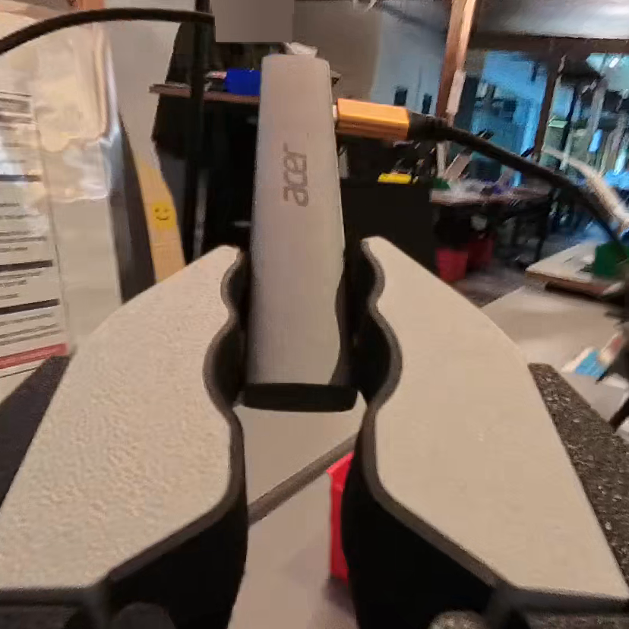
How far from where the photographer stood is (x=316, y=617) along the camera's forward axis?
0.499m

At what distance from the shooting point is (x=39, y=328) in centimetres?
39.9

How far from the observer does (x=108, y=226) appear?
0.446m

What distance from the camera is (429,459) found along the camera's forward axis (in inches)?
3.08

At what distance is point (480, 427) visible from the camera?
0.083 metres

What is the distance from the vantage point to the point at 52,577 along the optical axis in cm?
6.4

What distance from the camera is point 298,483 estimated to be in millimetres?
684

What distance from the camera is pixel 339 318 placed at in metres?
0.123

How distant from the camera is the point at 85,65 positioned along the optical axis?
0.429m
